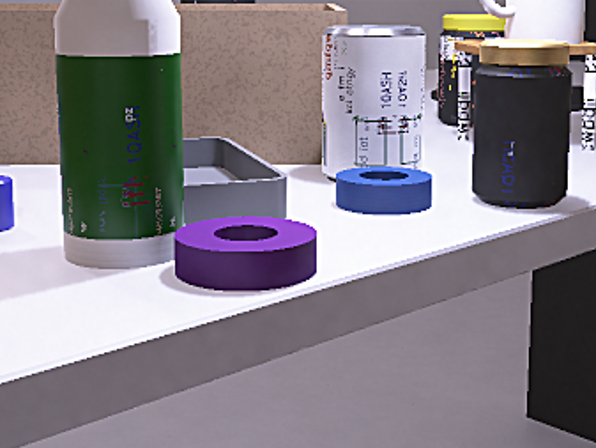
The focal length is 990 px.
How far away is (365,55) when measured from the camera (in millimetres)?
673

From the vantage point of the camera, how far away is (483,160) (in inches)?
24.84

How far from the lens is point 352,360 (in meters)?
2.335

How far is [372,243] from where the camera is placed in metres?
0.547

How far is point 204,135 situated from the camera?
77.7 centimetres

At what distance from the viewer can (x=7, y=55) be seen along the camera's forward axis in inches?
30.00

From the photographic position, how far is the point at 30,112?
77.3 cm
